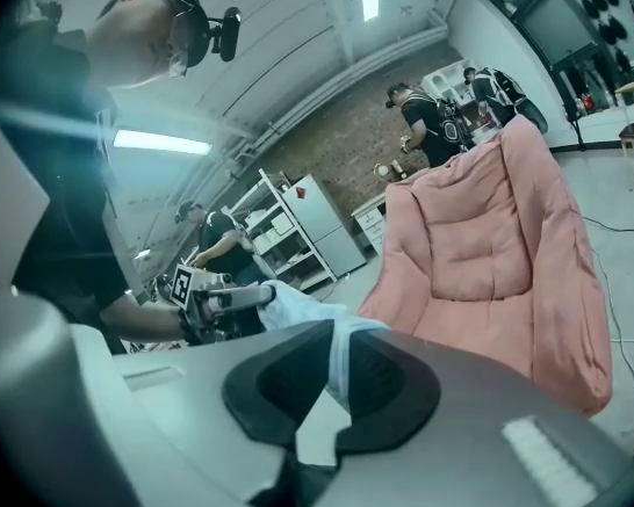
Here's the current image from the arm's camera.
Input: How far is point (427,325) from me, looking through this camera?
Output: 1.5 ft.
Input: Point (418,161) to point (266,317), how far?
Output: 9.6 ft.
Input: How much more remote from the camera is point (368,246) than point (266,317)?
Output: 8.4 ft.
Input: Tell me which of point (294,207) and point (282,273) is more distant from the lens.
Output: Point (282,273).
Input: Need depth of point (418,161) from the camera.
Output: 7.1 ft.
